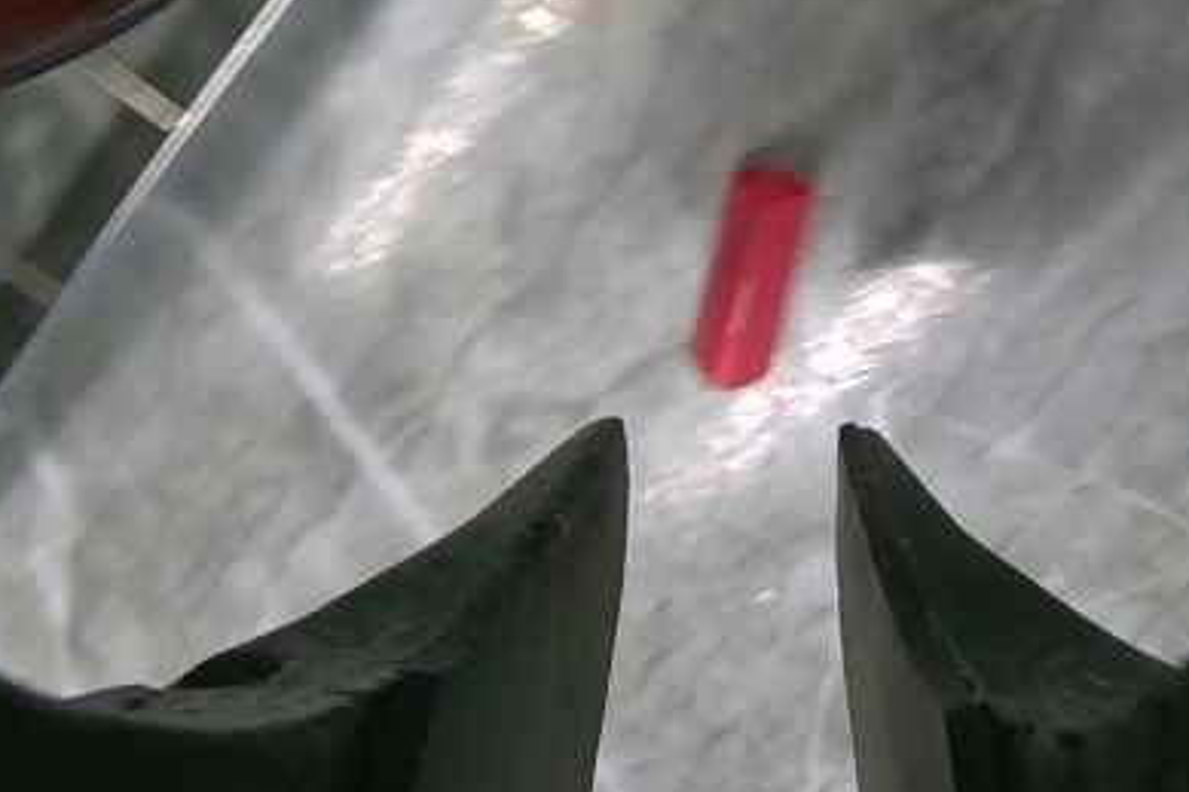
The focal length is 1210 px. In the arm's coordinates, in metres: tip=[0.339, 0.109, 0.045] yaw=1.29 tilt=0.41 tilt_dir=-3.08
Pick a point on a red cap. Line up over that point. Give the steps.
Red cap: pixel (750, 273)
Where the gripper would land: (759, 362)
Gap right in the picture ≈ -0.001 m
Gap up in the picture ≈ 0.013 m
Picture right, in the arm's axes = (cos(yaw), sin(yaw)) = (cos(1.29), sin(1.29)) = (0.277, 0.961)
Picture up, in the arm's axes = (-sin(yaw), cos(yaw)) = (-0.961, 0.277)
Move = gap right × picture right + gap up × picture up = -0.001 × (0.277, 0.961) + 0.013 × (-0.961, 0.277) = (-0.013, 0.003) m
Goal = tip + move = (0.339, 0.109) + (-0.013, 0.003) = (0.326, 0.112) m
Distance to move = √((-0.013)² + 0.003²) = 0.013 m
Lined up already (within 0.02 m)? 0.013 < 0.02, so yes
